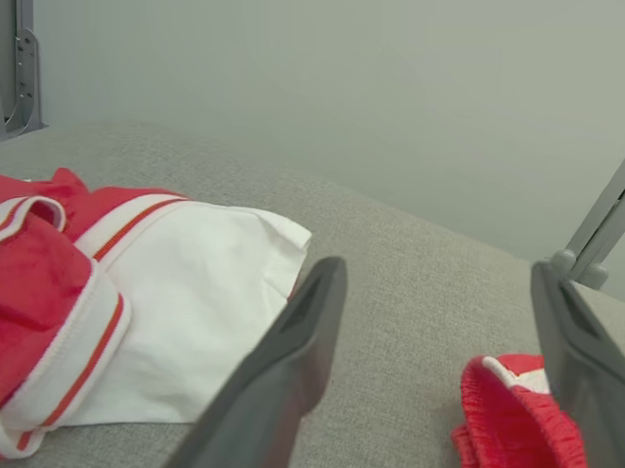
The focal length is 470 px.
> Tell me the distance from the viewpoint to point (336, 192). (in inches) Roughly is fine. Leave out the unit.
17
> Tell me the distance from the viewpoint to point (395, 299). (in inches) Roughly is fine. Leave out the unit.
12
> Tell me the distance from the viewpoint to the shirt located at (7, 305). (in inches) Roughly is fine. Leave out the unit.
8
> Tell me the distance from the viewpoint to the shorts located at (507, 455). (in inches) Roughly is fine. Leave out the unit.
7
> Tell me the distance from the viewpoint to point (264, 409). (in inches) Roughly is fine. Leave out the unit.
3
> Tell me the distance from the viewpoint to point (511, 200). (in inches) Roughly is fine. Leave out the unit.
29
